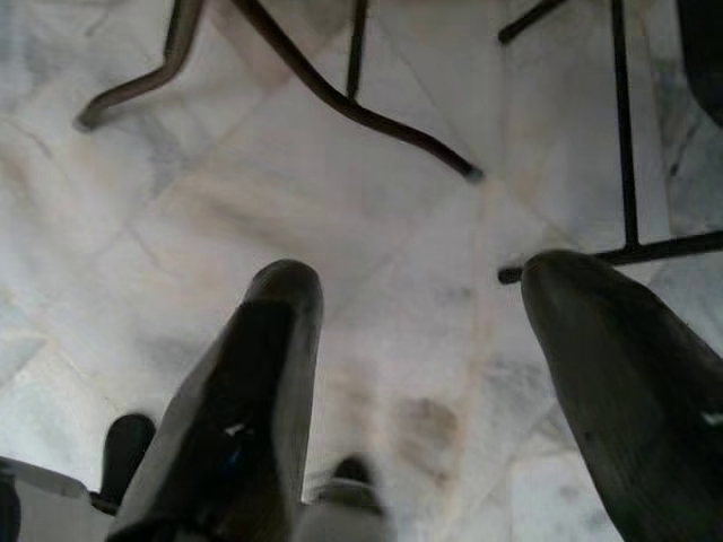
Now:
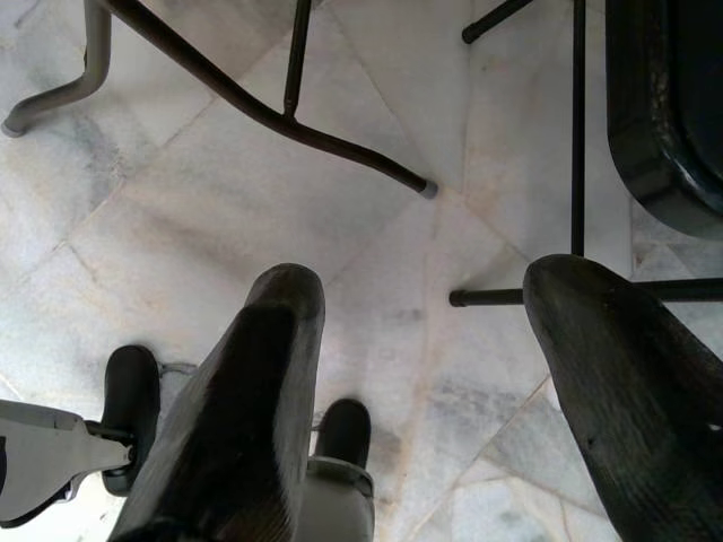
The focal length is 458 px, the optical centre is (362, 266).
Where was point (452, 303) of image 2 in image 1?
[501, 281]
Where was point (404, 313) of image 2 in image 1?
[455, 291]
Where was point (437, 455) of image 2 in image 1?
[493, 431]
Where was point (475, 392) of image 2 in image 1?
[527, 367]
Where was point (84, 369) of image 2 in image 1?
[143, 349]
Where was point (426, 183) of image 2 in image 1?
[471, 169]
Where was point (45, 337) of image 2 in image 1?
[108, 318]
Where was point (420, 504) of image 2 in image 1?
[478, 480]
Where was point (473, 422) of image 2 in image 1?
[527, 397]
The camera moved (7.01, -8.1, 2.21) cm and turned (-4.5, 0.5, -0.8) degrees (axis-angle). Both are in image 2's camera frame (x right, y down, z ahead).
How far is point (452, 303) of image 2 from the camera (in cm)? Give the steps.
Same point in image 1: (501, 281)
Lens distortion: small
With the camera's turn undone = (501, 281) rotated by (4.5, -0.5, 0.8) degrees = (497, 247)
Shift in y = 247 - 303 = -56 px
Pixels from centre = 247 - 266 = -19 px
Depth = (focal length * move down - pixels from centre * move ahead) / shift = (458 * (-8.1) - (-19) * 2.21) / (-56) = (-3709.8 - (-41.99)) / (-56) = -3667.81 / (-56) = 65.5 cm
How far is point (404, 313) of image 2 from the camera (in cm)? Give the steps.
Same point in image 1: (455, 291)
Lens distortion: small
With the camera's turn undone = (455, 291) rotated by (4.5, -0.5, 0.8) degrees = (451, 256)
Shift in y = 256 - 313 = -57 px
Pixels from centre = 256 - 266 = -10 px
Depth = (focal length * move down - pixels from centre * move ahead) / shift = (458 * (-8.1) - (-10) * 2.21) / (-57) = (-3709.8 - (-22.1)) / (-57) = -3687.7 / (-57) = 64.7 cm
